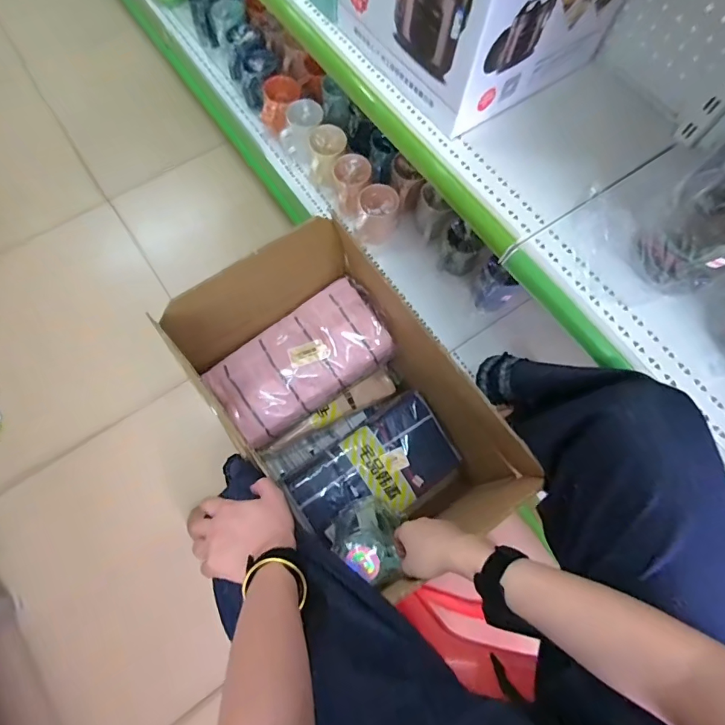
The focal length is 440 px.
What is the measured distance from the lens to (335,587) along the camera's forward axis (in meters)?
0.49

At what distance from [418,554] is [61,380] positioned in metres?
1.17

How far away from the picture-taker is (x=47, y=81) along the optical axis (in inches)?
49.09

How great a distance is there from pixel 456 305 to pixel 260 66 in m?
0.75

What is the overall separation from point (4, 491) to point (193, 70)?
1168 mm

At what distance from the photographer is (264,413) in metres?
0.81

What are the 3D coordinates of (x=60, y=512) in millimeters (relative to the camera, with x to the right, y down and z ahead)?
(-737, 366, 1069)

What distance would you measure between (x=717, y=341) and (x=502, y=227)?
0.955 feet

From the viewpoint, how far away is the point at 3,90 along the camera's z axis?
4.010ft

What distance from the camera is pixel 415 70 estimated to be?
59.8cm

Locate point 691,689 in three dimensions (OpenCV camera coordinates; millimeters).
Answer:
(231, 230, 307)

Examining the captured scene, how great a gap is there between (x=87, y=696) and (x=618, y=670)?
1077 millimetres

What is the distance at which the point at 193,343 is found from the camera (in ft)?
2.25

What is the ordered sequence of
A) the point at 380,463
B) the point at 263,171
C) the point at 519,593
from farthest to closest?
the point at 263,171
the point at 380,463
the point at 519,593

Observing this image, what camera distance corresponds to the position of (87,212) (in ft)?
4.43

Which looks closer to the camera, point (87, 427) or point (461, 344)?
point (461, 344)

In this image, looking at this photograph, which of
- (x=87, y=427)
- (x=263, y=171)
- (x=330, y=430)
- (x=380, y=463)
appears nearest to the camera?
(x=380, y=463)

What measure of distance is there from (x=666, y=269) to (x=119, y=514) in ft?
4.29

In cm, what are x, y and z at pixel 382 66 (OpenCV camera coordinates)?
(2.9, -44.1, 65.2)

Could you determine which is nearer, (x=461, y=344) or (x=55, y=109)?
(x=461, y=344)

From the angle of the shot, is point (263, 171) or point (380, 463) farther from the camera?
point (263, 171)

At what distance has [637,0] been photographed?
613mm

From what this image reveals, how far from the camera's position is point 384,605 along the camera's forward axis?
495mm
